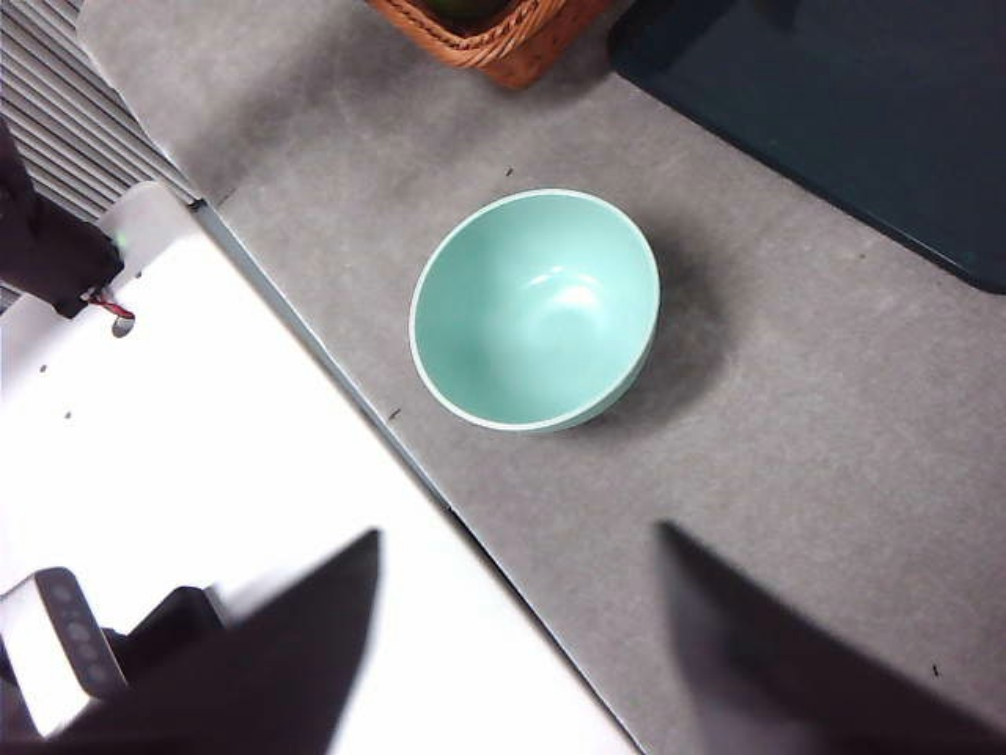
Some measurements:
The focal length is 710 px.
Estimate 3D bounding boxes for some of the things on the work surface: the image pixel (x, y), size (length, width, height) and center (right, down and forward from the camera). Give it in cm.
mint green bowl: [539, 309], [11.6, 11.4, 5.6], [2.0, -2.6, 34.8] cm

